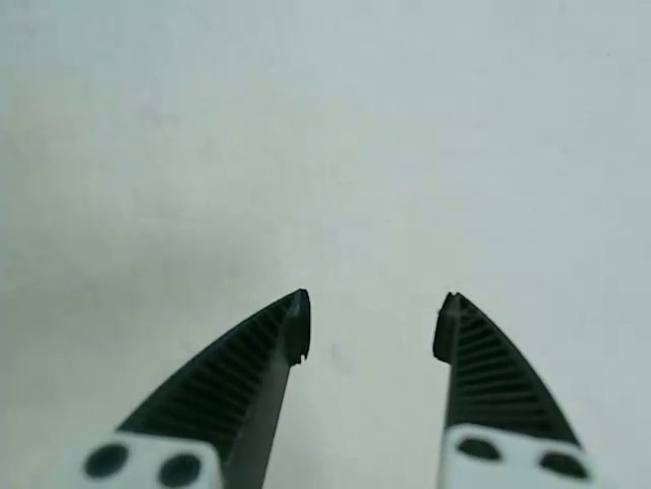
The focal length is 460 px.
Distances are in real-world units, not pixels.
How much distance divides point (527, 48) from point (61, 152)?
0.808 feet

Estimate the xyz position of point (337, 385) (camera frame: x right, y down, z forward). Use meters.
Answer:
(0.000, 0.069, 0.227)

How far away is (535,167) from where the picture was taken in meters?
0.247

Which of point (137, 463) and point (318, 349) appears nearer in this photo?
point (137, 463)

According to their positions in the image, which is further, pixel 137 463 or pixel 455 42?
pixel 455 42

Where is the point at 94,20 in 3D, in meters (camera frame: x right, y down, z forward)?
(-0.119, -0.110, 0.226)

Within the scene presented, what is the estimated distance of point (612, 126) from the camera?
10.04 inches

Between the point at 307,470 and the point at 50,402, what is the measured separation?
0.405 ft

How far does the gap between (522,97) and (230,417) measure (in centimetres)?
23.1

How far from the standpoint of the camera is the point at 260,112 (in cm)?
23.2

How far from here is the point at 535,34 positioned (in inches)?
9.98

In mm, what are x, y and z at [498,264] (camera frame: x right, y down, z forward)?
(85, 10, 240)

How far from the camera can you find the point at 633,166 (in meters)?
0.255

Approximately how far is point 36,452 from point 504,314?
233 millimetres

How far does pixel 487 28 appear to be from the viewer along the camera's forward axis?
250mm

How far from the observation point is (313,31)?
23.8 centimetres

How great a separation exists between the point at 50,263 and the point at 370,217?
6.07 inches

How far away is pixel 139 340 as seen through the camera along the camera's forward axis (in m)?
0.217

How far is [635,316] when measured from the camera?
246 mm

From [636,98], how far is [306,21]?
0.617 ft
